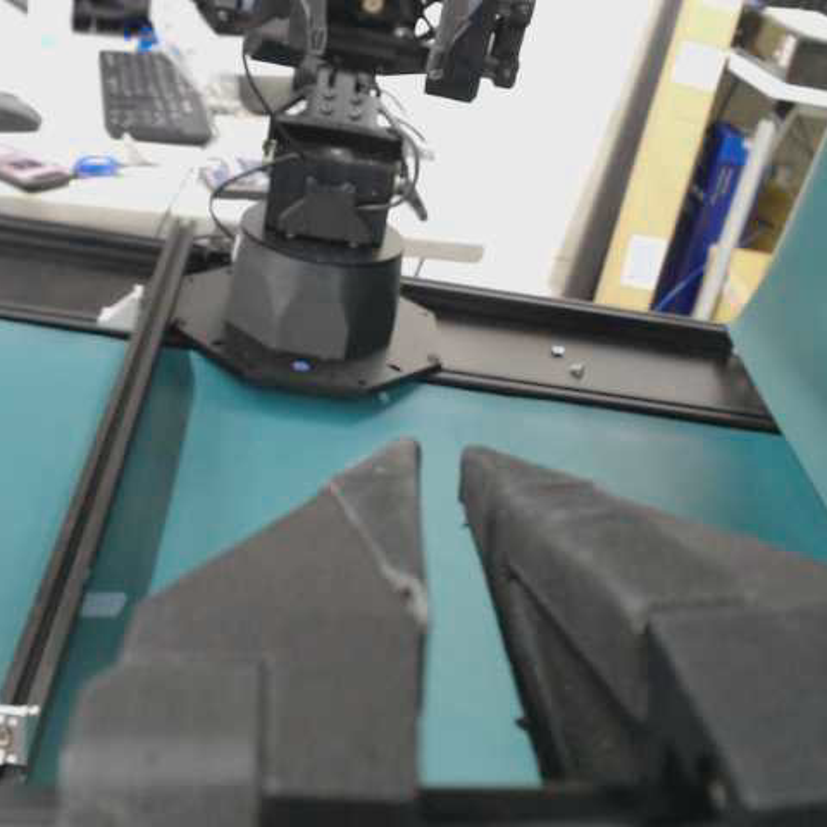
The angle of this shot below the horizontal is 28°.
